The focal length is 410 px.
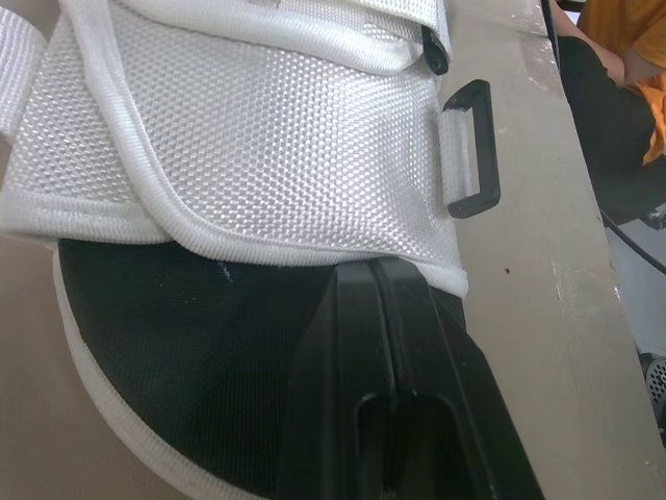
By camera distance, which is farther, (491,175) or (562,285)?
(562,285)

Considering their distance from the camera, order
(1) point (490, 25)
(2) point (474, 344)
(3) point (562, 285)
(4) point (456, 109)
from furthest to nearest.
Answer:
(1) point (490, 25)
(3) point (562, 285)
(4) point (456, 109)
(2) point (474, 344)

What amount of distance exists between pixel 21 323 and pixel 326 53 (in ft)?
0.328

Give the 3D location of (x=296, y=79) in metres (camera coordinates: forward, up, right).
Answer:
(0.095, 0.039, -0.009)

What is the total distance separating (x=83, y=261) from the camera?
3.33 inches

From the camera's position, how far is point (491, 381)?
0.060m

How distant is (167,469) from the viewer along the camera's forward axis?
76 mm

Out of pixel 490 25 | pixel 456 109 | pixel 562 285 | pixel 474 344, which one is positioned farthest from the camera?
pixel 490 25

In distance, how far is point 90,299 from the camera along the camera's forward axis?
0.082 m

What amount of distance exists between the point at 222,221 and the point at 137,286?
0.023 m

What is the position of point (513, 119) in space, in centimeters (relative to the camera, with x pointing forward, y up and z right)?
(22.4, 7.2, 9.9)

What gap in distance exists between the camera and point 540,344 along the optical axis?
0.140 metres

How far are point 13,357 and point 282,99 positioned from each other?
0.089m

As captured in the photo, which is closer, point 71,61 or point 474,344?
point 474,344

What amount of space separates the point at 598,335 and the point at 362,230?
0.377 feet

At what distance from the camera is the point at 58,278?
0.090 m

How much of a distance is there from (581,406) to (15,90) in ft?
0.568

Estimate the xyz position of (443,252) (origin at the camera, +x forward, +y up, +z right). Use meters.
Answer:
(0.104, -0.001, 0.028)

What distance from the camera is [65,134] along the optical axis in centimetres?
8.2

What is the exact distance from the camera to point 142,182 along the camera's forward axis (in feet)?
0.264

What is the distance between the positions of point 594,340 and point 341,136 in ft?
0.399

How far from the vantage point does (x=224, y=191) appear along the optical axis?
0.084 metres
